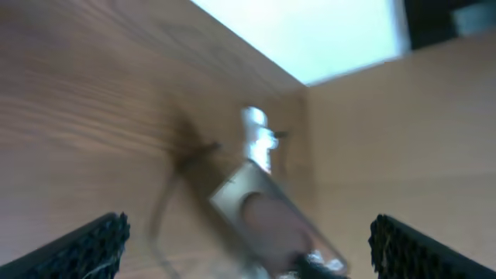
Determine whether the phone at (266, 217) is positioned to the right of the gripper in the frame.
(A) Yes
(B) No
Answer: A
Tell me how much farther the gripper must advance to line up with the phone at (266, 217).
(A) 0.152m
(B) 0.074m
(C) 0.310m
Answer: A
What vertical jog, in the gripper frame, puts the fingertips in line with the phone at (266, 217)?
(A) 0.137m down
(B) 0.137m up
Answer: A
